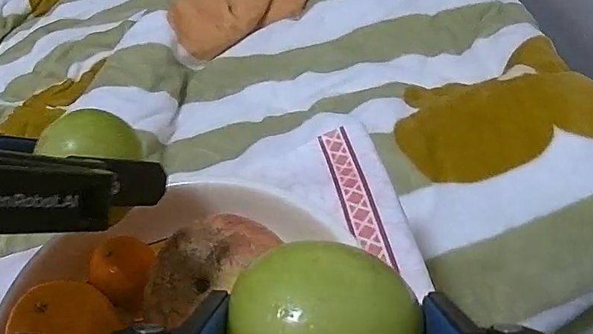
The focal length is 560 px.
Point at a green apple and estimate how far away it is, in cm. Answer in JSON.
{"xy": [322, 323], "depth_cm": 11.9}
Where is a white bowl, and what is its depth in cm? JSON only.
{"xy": [64, 254], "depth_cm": 27.6}
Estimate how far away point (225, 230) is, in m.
0.23
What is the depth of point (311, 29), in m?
0.77
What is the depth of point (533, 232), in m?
0.42
